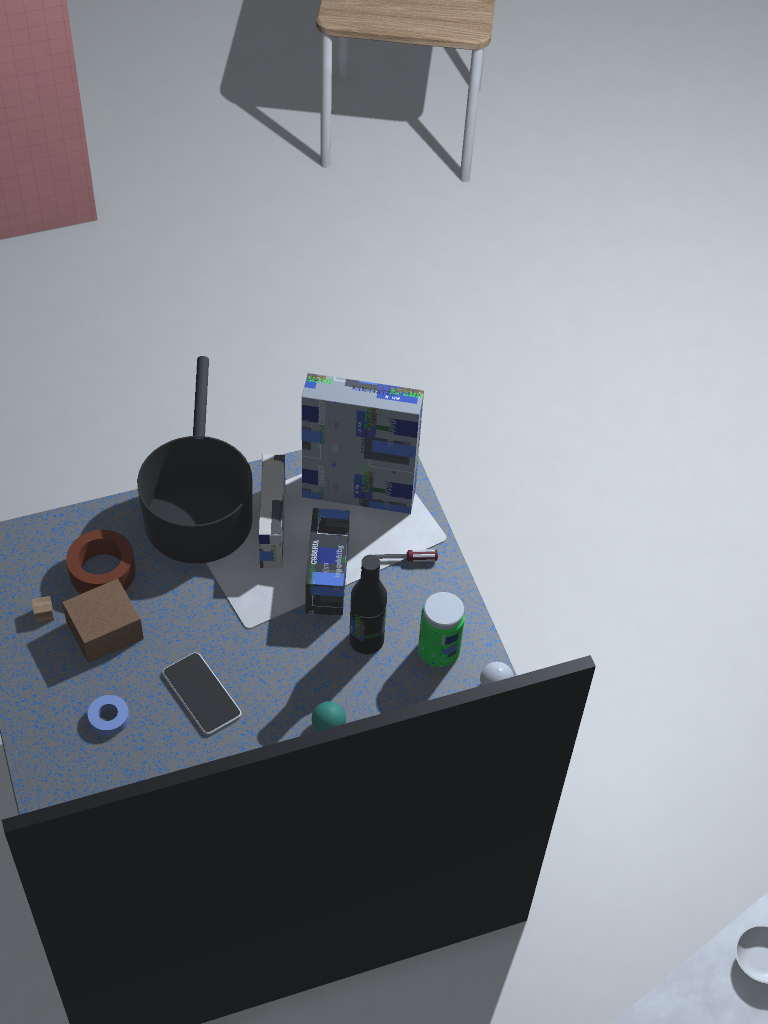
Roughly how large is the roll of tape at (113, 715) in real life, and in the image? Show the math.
Actual size ≈ 6.5 cm
Opposite edges: (88, 715), (128, 715)
Apparent size = 128 - 88 = 40 px
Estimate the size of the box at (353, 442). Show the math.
Actual size ≈ 20.3 cm
Opposite edges: (302, 435), (418, 452)
Apparent size = √((418 - 302)² + (452 - 435)²) = 117 px
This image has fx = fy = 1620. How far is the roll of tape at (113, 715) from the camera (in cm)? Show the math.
Depth = focal length × actual size / apparent size = 1620 × 6.5 / 40 = 263.2 cm
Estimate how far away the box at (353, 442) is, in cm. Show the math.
Depth = focal length × actual size / apparent size = 1620 × 20.3 / 117 = 281.1 cm
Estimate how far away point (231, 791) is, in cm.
231.1
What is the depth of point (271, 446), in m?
3.811
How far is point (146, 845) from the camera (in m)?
2.355
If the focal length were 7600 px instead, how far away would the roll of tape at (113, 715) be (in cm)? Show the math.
Depth = focal length × actual size / apparent size = 7600 × 6.5 / 40 = 1235.0 cm
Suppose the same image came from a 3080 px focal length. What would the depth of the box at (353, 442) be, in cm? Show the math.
Depth = focal length × actual size / apparent size = 3080 × 20.3 / 117 = 534.4 cm
